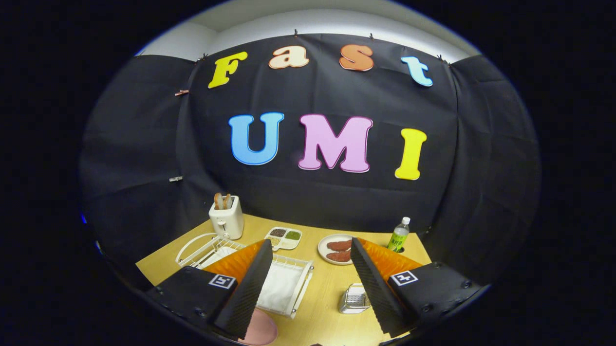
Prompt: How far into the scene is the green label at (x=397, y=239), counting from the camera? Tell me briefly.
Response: Maybe 18.2 inches.

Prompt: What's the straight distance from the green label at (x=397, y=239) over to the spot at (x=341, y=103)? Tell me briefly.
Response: Just about 27.5 inches.

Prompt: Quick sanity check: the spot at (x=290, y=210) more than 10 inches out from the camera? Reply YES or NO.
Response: YES

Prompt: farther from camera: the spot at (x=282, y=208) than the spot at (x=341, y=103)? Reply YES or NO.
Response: YES

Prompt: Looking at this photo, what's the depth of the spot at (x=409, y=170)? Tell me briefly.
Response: Close to 27.2 inches.

